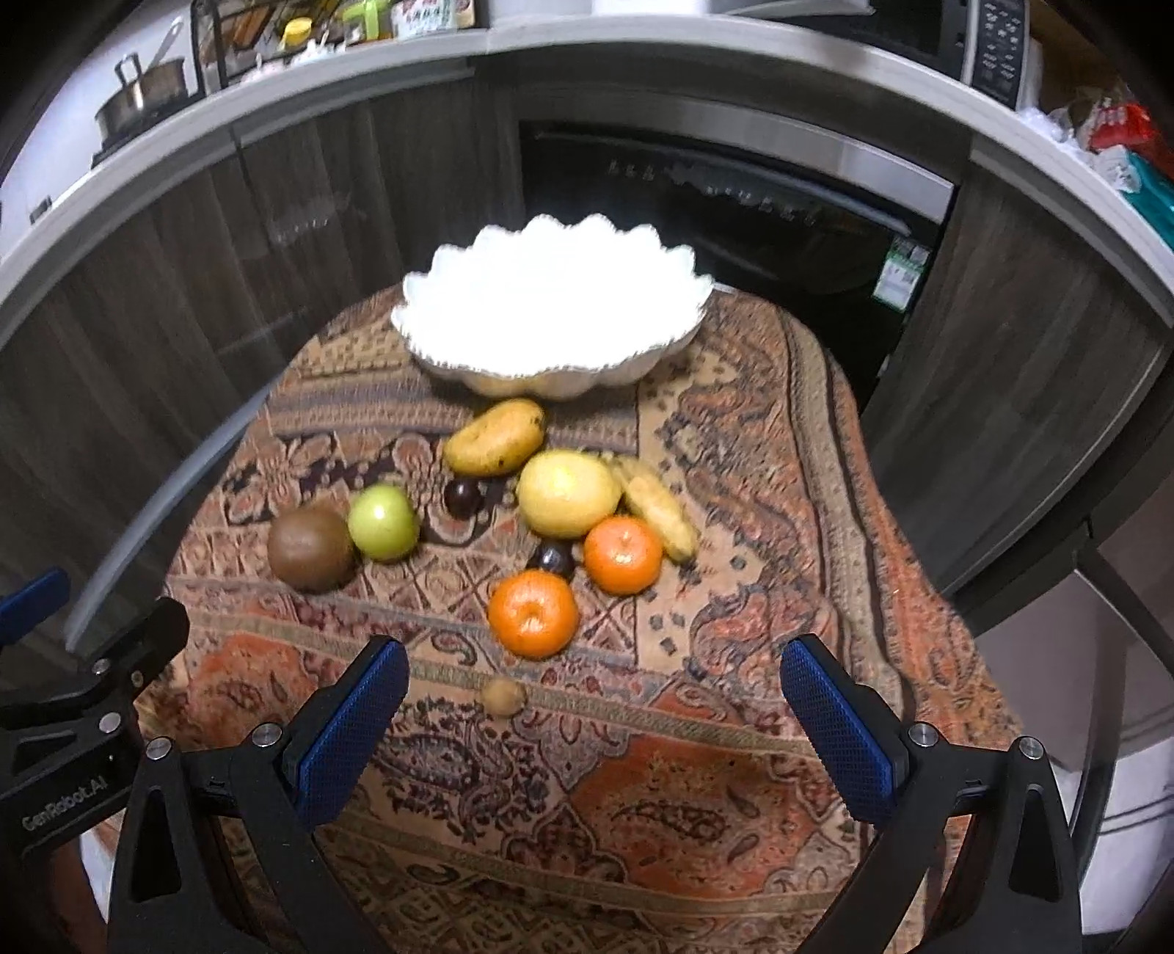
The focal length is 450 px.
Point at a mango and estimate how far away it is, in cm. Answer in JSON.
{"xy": [495, 436], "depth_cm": 30.5}
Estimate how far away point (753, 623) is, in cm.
25.8
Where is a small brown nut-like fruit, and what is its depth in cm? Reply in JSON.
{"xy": [503, 696], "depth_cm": 21.8}
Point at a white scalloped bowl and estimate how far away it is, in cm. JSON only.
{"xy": [551, 309], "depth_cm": 43.6}
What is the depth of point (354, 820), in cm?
18.3
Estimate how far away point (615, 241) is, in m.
0.436
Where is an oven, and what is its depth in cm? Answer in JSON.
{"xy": [734, 197], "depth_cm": 43.8}
